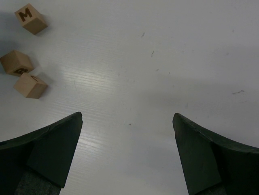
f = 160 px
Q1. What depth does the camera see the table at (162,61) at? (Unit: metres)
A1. 0.260

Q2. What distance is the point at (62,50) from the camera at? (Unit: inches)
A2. 10.9

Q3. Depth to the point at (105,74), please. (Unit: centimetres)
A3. 26.6

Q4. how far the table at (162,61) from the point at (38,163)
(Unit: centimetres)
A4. 22.2

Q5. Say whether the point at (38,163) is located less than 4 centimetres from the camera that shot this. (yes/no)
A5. no

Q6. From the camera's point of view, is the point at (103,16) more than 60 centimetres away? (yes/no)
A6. no

